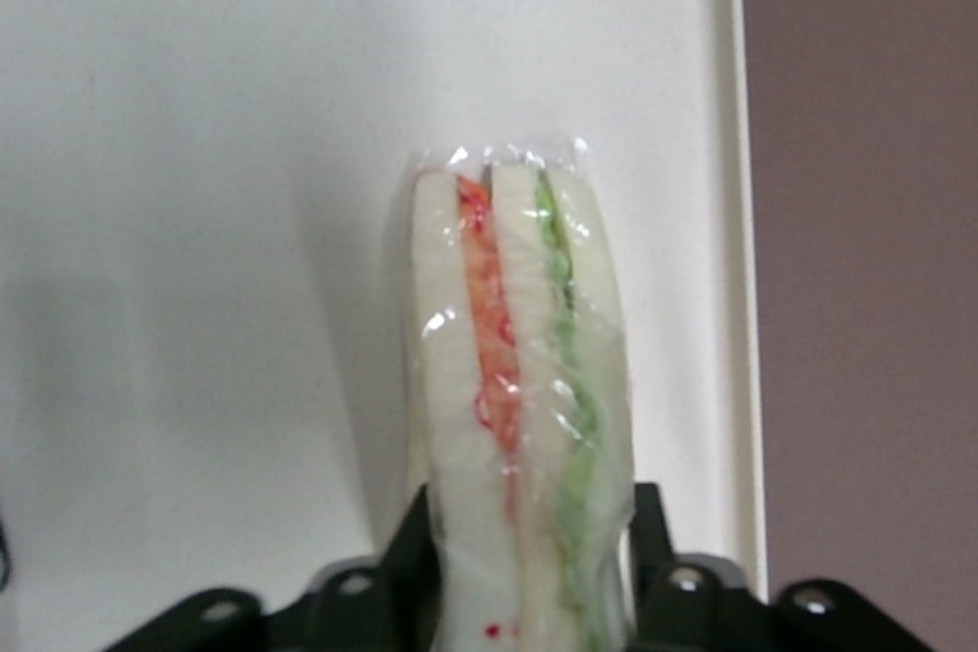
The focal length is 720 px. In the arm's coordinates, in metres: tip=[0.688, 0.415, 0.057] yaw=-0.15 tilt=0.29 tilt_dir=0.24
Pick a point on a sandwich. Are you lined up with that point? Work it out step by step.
Sandwich: pixel (518, 428)
Going straight down, the gripper lands at: (545, 515)
Error right in the picture ≈ -0.007 m
Error up in the picture ≈ 0.022 m
Picture right, in the arm's axes = (cos(yaw), sin(yaw)) = (cos(-0.15), sin(-0.15)) = (0.989, -0.149)
Picture up, in the arm's axes = (-sin(yaw), cos(yaw)) = (0.149, 0.989)
Move = error right · picture right + error up · picture up = -0.007 · (0.989, -0.149) + 0.022 · (0.149, 0.989) = (-0.004, 0.023) m
Goal = tip + move = (0.688, 0.415) + (-0.004, 0.023) = (0.684, 0.438) m
Length of the move = √((-0.004)² + 0.023²) = 0.023 m
Lined up (within 0.02 m)? 0.023 ≥ 0.02, so no
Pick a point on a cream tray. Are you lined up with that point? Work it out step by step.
Cream tray: pixel (208, 98)
Going straight down, the gripper lands at: (545, 515)
Error right in the picture ≈ -0.077 m
Error up in the picture ≈ 0.099 m
Picture right, in the arm's axes = (cos(yaw), sin(yaw)) = (cos(-0.15), sin(-0.15)) = (0.989, -0.149)
Picture up, in the arm's axes = (-sin(yaw), cos(yaw)) = (0.149, 0.989)
Move = error right · picture right + error up · picture up = -0.077 · (0.989, -0.149) + 0.099 · (0.149, 0.989) = (-0.061, 0.109) m
Goal = tip + move = (0.688, 0.415) + (-0.061, 0.109) = (0.627, 0.524) m
Length of the move = √((-0.061)² + 0.109²) = 0.125 m
Lined up (within 0.02 m)? 0.125 ≥ 0.02, so no
